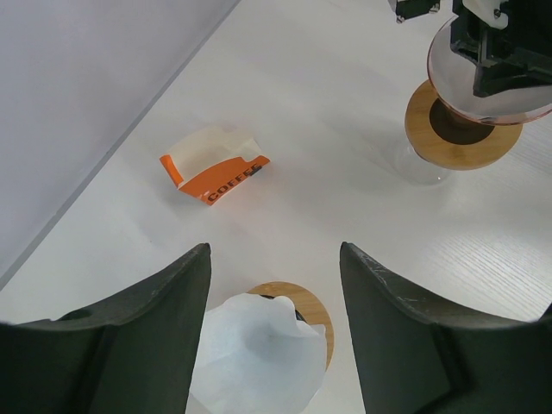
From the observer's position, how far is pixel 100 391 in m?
0.062

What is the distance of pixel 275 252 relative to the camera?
0.526m

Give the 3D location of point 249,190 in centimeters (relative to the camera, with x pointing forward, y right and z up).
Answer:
(55.9, -4.8, 3.3)

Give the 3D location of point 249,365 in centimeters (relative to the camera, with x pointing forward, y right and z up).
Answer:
(30.3, -2.6, -14.0)

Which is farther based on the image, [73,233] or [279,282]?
[73,233]

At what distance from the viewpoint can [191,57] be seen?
64.6 centimetres

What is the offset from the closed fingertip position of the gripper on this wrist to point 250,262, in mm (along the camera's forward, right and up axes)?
(381, -43, -65)

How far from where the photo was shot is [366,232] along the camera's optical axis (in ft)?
1.656

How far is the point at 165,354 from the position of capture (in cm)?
9.0

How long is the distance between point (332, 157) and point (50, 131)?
44.4 cm

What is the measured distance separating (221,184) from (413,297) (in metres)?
0.455

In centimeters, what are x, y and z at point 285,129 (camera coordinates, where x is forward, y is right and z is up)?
(57.0, 1.2, 13.5)

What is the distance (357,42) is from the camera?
579mm

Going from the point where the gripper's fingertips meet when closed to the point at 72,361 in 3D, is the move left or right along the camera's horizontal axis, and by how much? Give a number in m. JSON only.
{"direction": "left", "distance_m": 0.030}

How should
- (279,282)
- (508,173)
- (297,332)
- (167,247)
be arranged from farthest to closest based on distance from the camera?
(167,247)
(508,173)
(279,282)
(297,332)

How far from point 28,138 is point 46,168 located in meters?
0.066

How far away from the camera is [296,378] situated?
0.261 m

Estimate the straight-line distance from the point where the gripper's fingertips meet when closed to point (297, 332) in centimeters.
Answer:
14.0

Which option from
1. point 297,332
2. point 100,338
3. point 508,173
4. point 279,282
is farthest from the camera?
point 508,173

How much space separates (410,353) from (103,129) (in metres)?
0.647

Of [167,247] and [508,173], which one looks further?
[167,247]

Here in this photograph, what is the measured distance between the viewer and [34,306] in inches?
23.20

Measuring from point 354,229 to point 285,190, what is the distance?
126 mm

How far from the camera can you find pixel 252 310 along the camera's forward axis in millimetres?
277

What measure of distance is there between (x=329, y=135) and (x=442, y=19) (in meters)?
0.274

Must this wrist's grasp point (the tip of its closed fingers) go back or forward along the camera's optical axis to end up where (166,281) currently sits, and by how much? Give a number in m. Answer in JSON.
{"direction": "back", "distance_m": 0.051}

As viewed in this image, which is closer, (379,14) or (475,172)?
(475,172)
